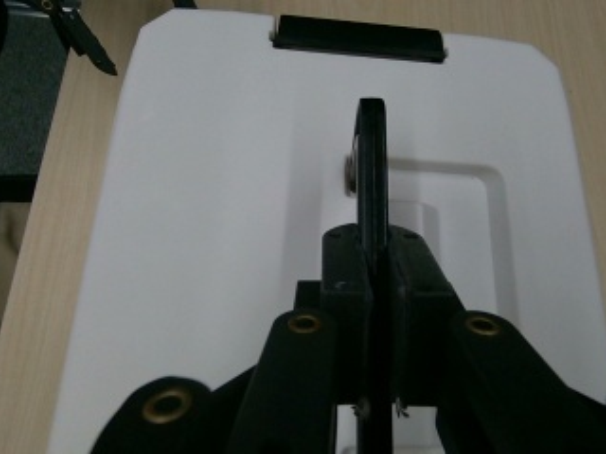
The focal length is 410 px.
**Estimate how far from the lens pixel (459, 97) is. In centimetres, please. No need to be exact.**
16 centimetres

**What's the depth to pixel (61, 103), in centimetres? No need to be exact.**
34 centimetres

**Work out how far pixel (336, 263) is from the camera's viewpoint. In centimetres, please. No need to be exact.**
9 centimetres

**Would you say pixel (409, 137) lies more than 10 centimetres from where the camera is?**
yep

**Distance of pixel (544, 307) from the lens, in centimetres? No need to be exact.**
12 centimetres

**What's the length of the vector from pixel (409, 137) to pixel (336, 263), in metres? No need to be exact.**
0.08 metres

